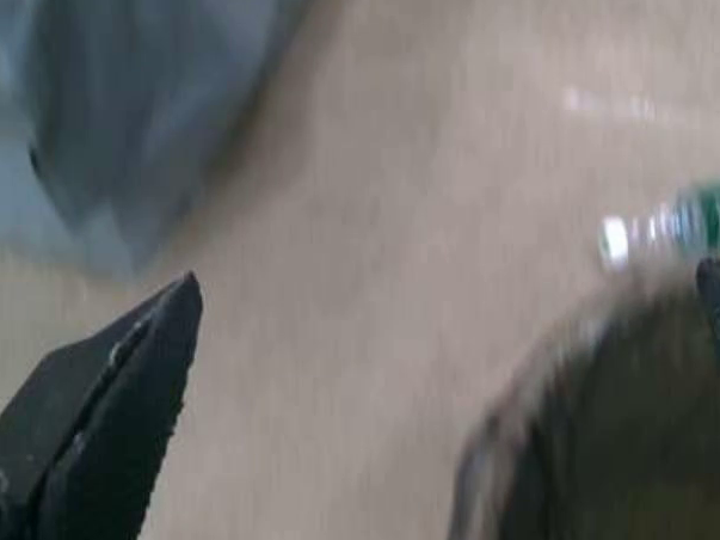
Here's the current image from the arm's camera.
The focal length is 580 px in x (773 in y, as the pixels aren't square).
| point <214, 538> distance from viewpoint | 47.4 centimetres. |
| viewer distance to point <677, 460> | 29.0 centimetres. |
| closest to lens, point <202, 204> or point <701, 421> | Point <701, 421>. |
| depth to point <639, 157> | 69.0 centimetres. |
